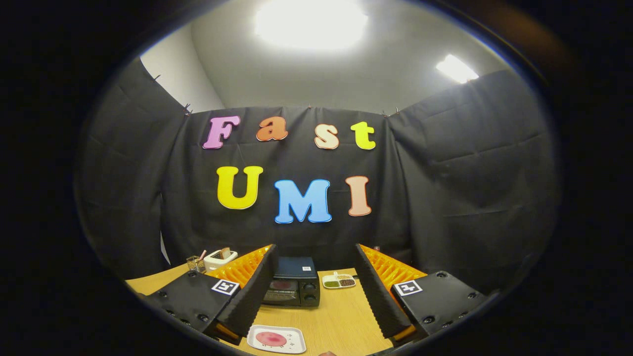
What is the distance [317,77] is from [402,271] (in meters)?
2.724

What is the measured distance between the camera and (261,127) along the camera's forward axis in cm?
108.3

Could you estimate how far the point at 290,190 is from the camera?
961 millimetres

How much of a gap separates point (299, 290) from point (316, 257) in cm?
49.9

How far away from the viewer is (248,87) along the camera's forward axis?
2.108 meters

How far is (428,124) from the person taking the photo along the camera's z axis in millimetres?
772

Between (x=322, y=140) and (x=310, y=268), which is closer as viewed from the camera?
(x=310, y=268)

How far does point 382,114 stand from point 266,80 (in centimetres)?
203.9

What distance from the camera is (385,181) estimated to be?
103.5cm

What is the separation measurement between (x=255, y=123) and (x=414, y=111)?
118.4 cm

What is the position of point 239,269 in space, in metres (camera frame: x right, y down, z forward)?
(-0.058, 0.069, 0.089)

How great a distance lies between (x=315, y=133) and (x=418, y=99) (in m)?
2.411

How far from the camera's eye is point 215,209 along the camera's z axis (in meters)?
0.856

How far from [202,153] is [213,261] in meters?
0.900

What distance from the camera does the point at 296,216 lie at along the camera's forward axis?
0.921 meters

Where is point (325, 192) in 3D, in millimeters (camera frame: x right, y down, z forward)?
(28, 53, 986)

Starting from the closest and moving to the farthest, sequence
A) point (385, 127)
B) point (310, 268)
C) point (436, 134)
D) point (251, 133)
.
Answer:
point (310, 268) < point (436, 134) < point (251, 133) < point (385, 127)

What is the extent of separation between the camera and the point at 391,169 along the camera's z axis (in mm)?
1053

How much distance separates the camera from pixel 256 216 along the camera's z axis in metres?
0.892

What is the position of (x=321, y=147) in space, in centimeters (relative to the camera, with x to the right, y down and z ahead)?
(0.1, -29.3, 108.1)

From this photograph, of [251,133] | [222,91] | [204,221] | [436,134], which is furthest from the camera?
[222,91]

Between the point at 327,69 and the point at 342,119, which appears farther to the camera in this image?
the point at 327,69
